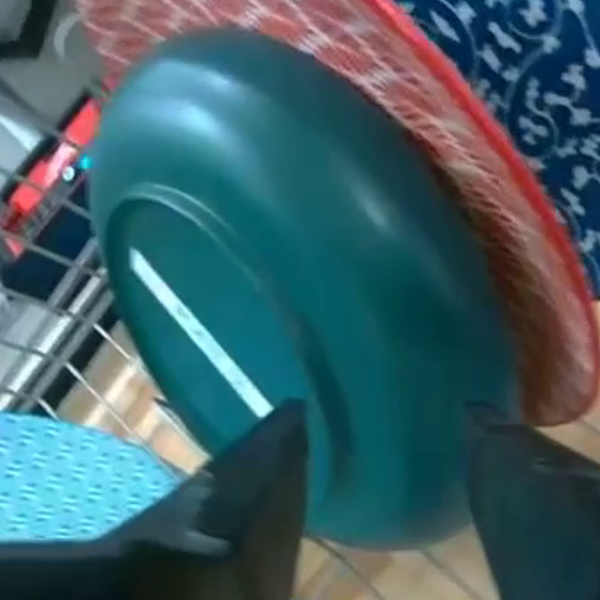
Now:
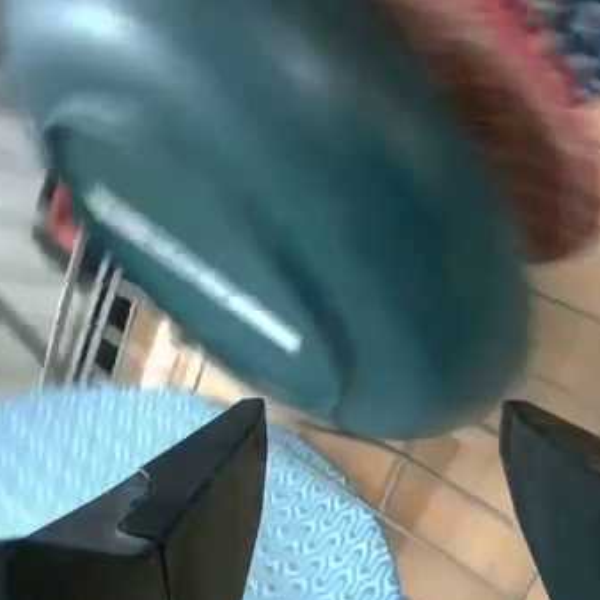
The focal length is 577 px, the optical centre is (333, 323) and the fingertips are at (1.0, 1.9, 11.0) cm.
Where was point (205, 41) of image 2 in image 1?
[298, 179]
